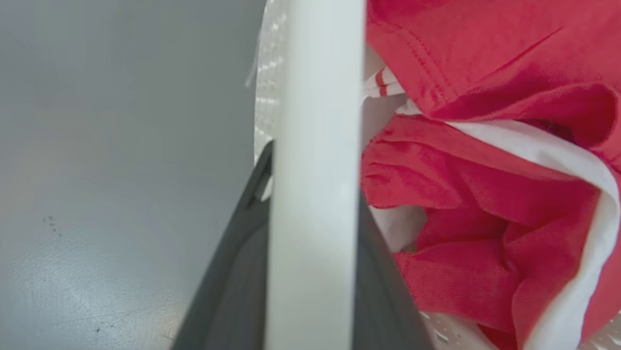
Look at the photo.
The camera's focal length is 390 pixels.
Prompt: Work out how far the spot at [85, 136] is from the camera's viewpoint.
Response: Close to 19 centimeters.

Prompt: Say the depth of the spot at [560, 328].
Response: Estimated at 16 centimeters.

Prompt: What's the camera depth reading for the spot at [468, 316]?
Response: That's 19 centimeters.

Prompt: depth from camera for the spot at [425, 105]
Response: Estimated at 15 centimeters.

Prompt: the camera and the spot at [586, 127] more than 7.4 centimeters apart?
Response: yes

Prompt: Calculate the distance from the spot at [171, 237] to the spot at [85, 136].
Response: Best guess: 7 centimeters.

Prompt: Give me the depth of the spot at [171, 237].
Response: Maybe 22 centimeters.

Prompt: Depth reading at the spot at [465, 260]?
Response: I'd say 19 centimeters.

